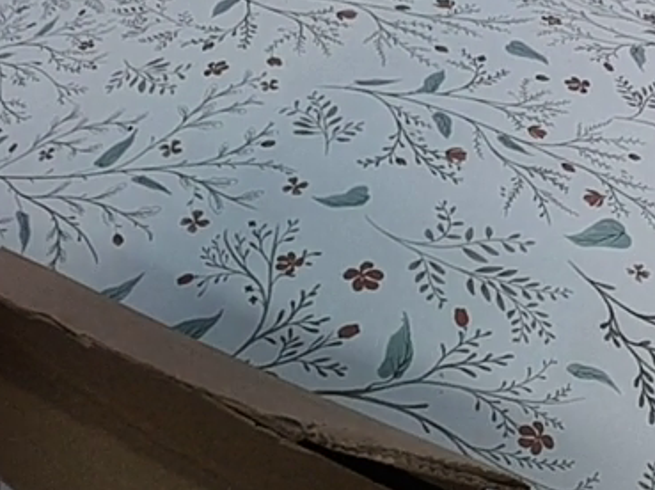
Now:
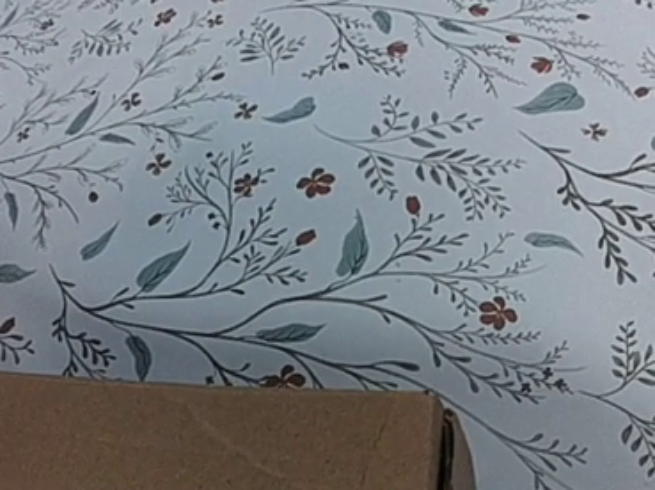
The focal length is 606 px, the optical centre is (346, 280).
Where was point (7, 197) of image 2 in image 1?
[20, 217]
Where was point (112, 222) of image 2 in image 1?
[137, 272]
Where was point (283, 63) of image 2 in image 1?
[338, 144]
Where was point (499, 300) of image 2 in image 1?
[538, 426]
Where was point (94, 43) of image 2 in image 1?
[137, 77]
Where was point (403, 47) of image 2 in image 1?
[462, 154]
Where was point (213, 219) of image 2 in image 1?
[251, 292]
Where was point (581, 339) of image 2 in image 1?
[611, 473]
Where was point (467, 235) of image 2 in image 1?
[512, 356]
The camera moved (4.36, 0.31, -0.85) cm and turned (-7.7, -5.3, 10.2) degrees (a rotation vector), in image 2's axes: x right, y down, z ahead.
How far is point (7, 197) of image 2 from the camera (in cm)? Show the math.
In image 1: (20, 217)
Lens distortion: too large to triangulate
Estimated depth ≈ 33.3 cm
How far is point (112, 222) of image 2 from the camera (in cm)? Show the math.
In image 1: (137, 272)
Lens distortion: too large to triangulate
Estimated depth ≈ 30.0 cm
